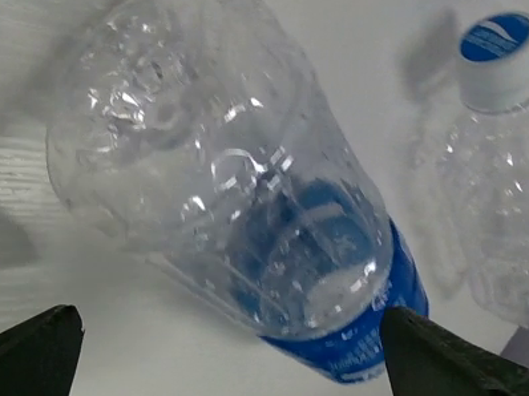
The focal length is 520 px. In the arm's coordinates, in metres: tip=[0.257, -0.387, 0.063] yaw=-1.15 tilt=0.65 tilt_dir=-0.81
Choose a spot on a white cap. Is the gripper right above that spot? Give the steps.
White cap: pixel (501, 51)
Where the gripper would land: (163, 247)
Error right in the image ≈ 0.126 m
Error up in the image ≈ 0.048 m
Image right, in the arm's axes = (cos(yaw), sin(yaw)) = (cos(-1.15), sin(-1.15)) = (0.408, -0.913)
Image up, in the arm's axes = (-sin(yaw), cos(yaw)) = (0.913, 0.408)
Move = error right * image right + error up * image up = 0.126 * (0.408, -0.913) + 0.048 * (0.913, 0.408) = (0.095, -0.095) m
New position = tip + move = (0.257, -0.387) + (0.095, -0.095) = (0.352, -0.482) m
Length of the move = sqrt(0.095^2 + (-0.095)^2) = 0.134 m
Lined up (within 0.02 m)? 0.134 >= 0.02, so no
